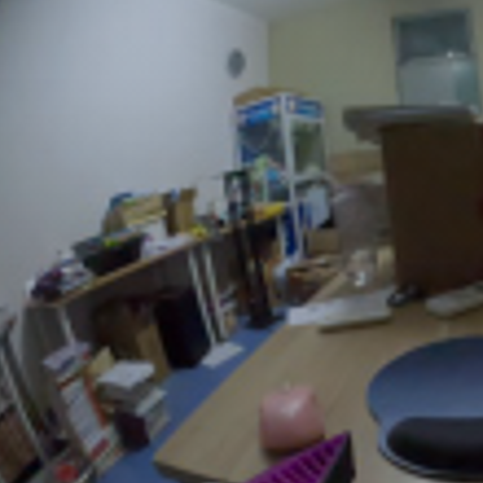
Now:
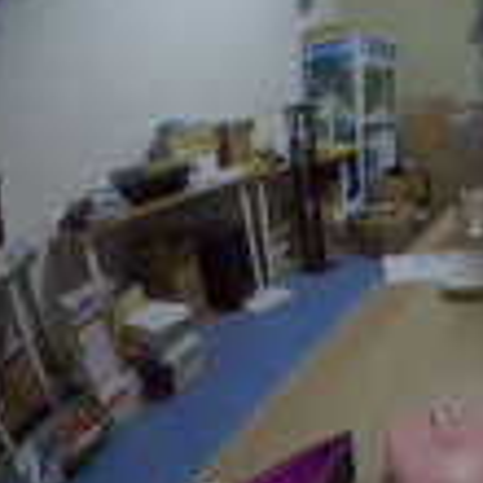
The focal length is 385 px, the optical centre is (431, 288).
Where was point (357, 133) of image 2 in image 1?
[290, 192]
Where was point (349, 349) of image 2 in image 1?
[257, 366]
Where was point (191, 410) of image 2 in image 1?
hidden
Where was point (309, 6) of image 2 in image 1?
[240, 69]
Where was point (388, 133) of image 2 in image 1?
[319, 189]
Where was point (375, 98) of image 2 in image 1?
[305, 156]
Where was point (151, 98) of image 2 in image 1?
[102, 172]
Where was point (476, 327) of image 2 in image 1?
[333, 347]
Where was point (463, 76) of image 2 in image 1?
hidden
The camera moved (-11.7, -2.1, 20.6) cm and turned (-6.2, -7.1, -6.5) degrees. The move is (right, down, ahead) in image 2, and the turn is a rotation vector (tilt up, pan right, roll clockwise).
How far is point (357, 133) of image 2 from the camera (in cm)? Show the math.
Same point in image 1: (290, 192)
Lens distortion: too large to triangulate
Depth by eye ≈ 316.8 cm
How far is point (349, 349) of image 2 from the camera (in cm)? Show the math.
Same point in image 1: (257, 366)
Lens distortion: too large to triangulate
Depth by eye ≈ 31.4 cm
